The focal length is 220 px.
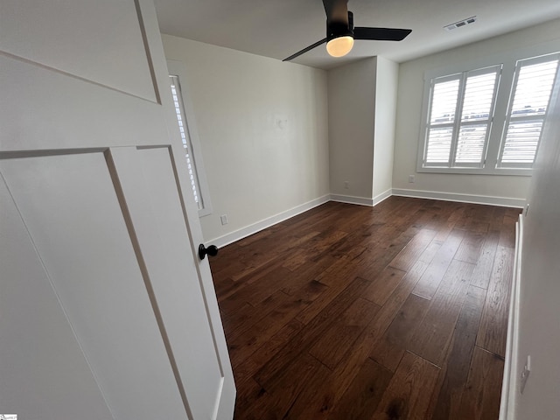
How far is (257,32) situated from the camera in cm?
232

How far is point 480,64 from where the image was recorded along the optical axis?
10.5 ft

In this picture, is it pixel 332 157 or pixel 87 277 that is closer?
pixel 87 277

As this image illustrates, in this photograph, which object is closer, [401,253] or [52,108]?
[52,108]

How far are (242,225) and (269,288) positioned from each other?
1.34 meters

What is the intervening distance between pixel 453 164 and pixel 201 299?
451 cm

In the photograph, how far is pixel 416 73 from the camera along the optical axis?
375cm

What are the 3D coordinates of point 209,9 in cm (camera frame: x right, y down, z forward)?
(-59, -167, 184)

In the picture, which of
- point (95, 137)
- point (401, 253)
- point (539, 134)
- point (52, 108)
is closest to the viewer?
point (52, 108)

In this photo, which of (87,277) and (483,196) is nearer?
(87,277)

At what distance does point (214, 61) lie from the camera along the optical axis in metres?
2.54

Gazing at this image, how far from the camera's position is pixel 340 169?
424cm

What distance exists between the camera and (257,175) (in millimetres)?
3227

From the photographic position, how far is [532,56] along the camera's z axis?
9.37 ft

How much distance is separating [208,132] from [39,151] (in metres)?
2.47

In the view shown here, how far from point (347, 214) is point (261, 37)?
8.85 ft

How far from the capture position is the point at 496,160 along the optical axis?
3385mm

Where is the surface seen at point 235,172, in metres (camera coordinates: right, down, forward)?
(-0.59, -0.50, 2.96)

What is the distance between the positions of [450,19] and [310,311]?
328cm

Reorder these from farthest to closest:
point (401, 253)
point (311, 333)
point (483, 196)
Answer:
point (483, 196)
point (401, 253)
point (311, 333)

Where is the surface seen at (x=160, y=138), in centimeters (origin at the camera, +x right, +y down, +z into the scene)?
(-37, -22, 68)

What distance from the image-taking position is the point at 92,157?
0.43 meters

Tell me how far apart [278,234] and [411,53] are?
3422 millimetres
